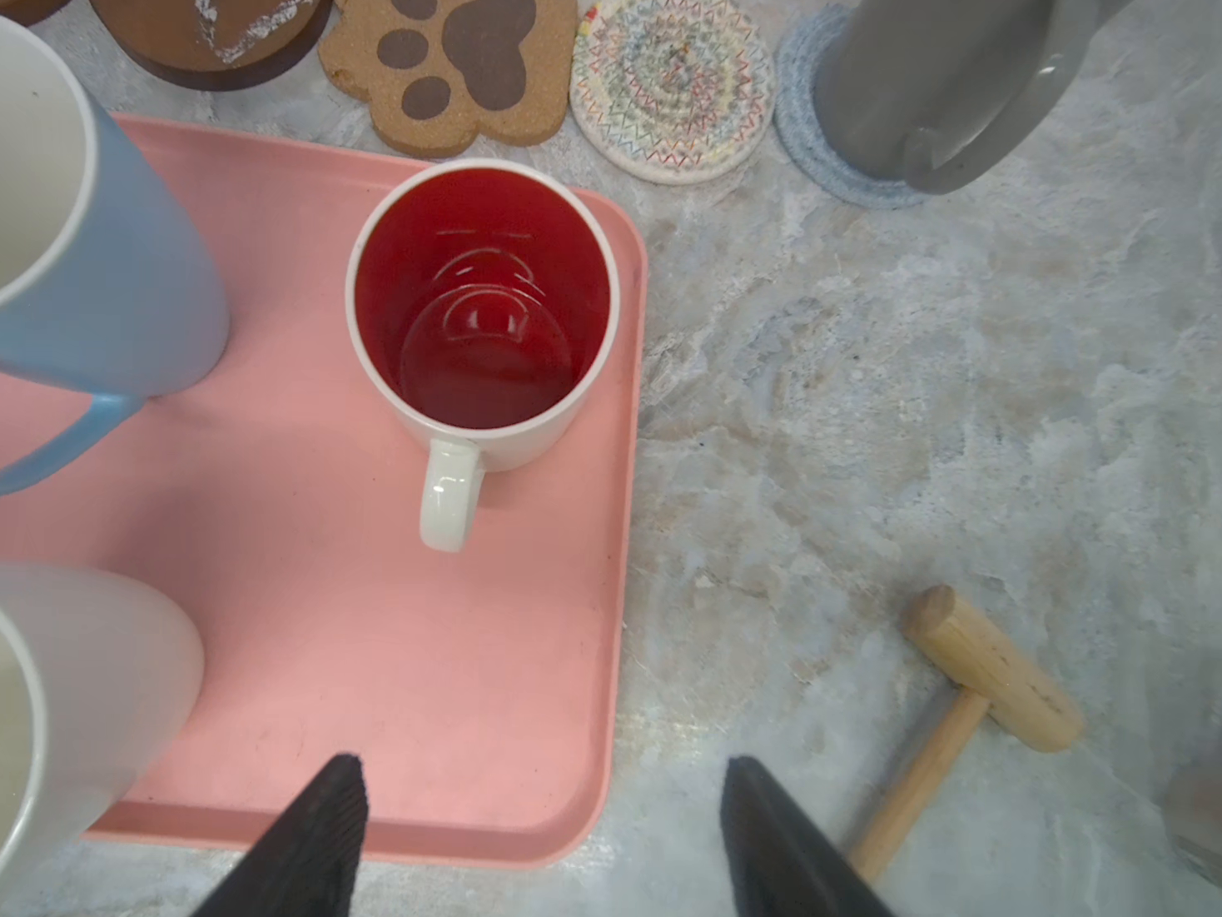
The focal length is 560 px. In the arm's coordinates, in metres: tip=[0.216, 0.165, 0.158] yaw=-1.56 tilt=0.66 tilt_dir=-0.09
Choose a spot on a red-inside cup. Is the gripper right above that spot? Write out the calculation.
Red-inside cup: pixel (482, 315)
Spot straight below the gripper: (525, 665)
Gap right in the image ~ -0.022 m
Gap up in the image ~ 0.137 m
Image right, in the arm's axes = (cos(yaw), sin(yaw)) = (cos(-1.56), sin(-1.56)) = (0.011, -1.000)
Image up, in the arm's axes = (-sin(yaw), cos(yaw)) = (1.000, 0.011)
Move = gap right * image right + gap up * image up = -0.022 * (0.011, -1.000) + 0.137 * (1.000, 0.011) = (0.137, 0.024) m
New position = tip + move = (0.216, 0.165) + (0.137, 0.024) = (0.353, 0.189) m
Length of the move = sqrt(0.137**2 + 0.024**2) = 0.139 m
Lined up (within 0.02 m)? 0.139 >= 0.02, so no
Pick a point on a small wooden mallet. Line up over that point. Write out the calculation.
Small wooden mallet: pixel (979, 687)
Spot straight below the gripper: (525, 665)
Gap right in the image ~ 0.196 m
Gap up in the image ~ -0.008 m
Image right, in the arm's axes = (cos(yaw), sin(yaw)) = (cos(-1.56), sin(-1.56)) = (0.011, -1.000)
Image up, in the arm's axes = (-sin(yaw), cos(yaw)) = (1.000, 0.011)
Move = gap right * image right + gap up * image up = 0.196 * (0.011, -1.000) + (-0.008) * (1.000, 0.011) = (-0.006, -0.196) m
New position = tip + move = (0.216, 0.165) + (-0.006, -0.196) = (0.210, -0.031) m
Length of the move = sqrt((-0.006)**2 + (-0.196)**2) = 0.196 m
Lined up before moving (within 0.02 m)? 0.196 >= 0.02, so no
